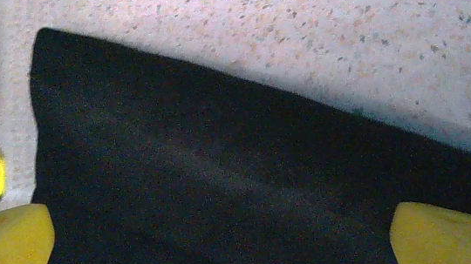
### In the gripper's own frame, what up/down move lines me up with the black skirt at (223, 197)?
Down by 2.1 in

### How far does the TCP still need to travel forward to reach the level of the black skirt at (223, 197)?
Roughly 2.6 in

